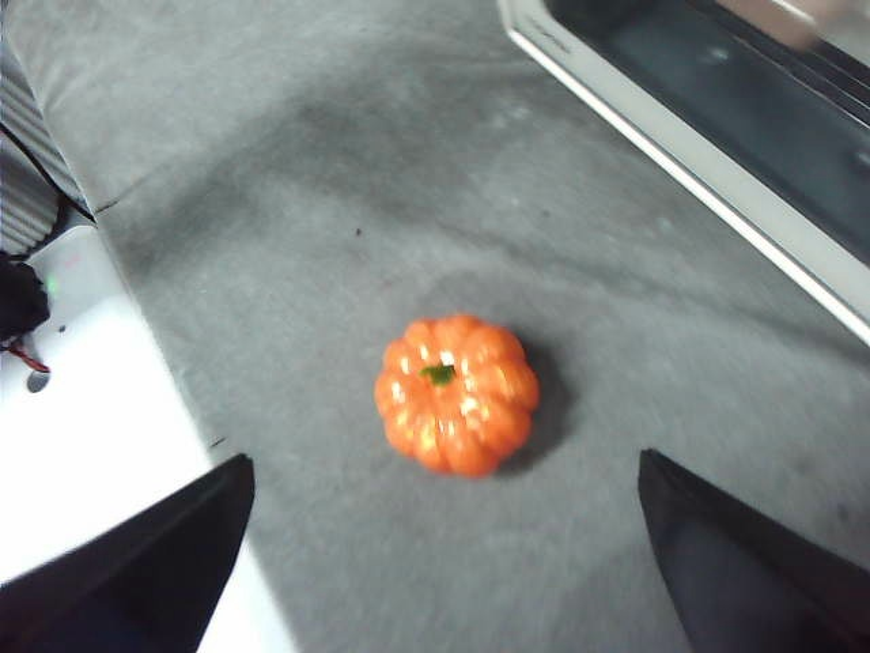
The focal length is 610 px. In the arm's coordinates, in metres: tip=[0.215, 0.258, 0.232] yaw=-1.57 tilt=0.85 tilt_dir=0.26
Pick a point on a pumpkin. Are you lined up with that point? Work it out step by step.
Pumpkin: at (456, 395)
Spot straight below the gripper: (559, 559)
Error right in the picture ≈ -0.039 m
Error up in the picture ≈ 0.069 m
Picture right, in the arm's axes = (cos(yaw), sin(yaw)) = (cos(-1.57), sin(-1.57)) = (0.001, -1.000)
Picture up, in the arm's axes = (-sin(yaw), cos(yaw)) = (1.000, 0.001)
Move = error right × picture right + error up × picture up = -0.039 × (0.001, -1.000) + 0.069 × (1.000, 0.001) = (0.069, 0.039) m
New position = tip + move = (0.215, 0.258) + (0.069, 0.039) = (0.284, 0.297) m
Length of the move = √(0.069² + 0.039²) = 0.079 m
Lined up (within 0.02 m)? 0.079 ≥ 0.02, so no
